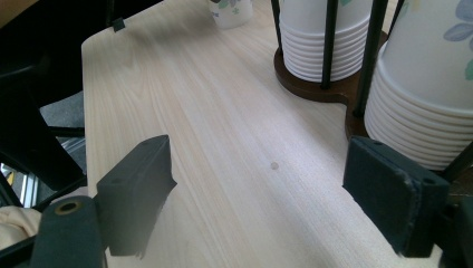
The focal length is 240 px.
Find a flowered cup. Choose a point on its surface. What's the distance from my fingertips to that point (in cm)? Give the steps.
Where the fingertips would meet: pixel (255, 147), depth ~ 11.2 cm
Flowered cup: pixel (232, 11), depth ~ 30.7 cm
Forward = object depth - fingertip depth = 30.7 - 11.2 = 19.5 cm
Right of the fingertips ~ -1.3 cm
Down from the fingertips ~ -16.1 cm
Straight-line distance = sqrt(forward**2 + right**2 + down**2) = sqrt(19.5**2 + (-1.3)**2 + (-16.1)**2) = 25.3 cm
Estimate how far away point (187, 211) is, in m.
0.181
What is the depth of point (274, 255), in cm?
14.9
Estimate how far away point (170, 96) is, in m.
0.268
